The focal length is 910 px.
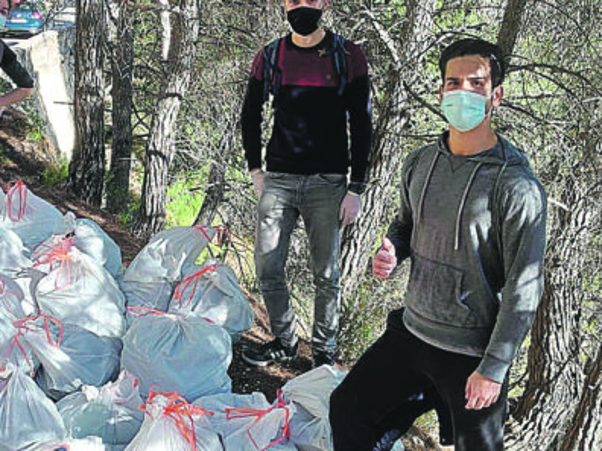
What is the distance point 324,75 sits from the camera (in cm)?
416

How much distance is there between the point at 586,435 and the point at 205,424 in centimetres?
367

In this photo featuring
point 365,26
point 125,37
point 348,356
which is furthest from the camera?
point 125,37

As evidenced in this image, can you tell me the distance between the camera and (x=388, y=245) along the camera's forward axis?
3.20 m

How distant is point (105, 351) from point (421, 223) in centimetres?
176

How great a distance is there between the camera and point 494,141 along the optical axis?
9.85ft

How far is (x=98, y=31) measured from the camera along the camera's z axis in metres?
8.37

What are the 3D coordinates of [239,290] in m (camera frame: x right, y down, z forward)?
(-0.32, 0.33, 4.61)

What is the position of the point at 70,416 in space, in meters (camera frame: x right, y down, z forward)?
(-0.92, 0.77, 3.50)

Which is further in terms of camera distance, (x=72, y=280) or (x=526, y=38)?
(x=526, y=38)

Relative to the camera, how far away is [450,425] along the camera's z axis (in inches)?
121

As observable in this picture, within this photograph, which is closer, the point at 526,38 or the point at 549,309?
the point at 549,309

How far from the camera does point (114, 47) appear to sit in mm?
8617

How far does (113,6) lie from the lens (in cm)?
980

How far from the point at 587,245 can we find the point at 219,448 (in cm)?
315

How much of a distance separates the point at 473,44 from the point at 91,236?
2.69m

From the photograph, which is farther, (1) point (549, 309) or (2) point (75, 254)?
(1) point (549, 309)

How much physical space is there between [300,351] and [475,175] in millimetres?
2261

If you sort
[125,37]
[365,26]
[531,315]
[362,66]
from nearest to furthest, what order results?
[531,315], [362,66], [365,26], [125,37]

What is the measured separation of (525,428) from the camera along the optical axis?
19.3 ft

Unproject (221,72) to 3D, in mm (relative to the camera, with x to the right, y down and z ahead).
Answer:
(-792, -1495, 8868)

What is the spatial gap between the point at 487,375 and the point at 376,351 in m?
0.46

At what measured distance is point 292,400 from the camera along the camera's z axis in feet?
12.5
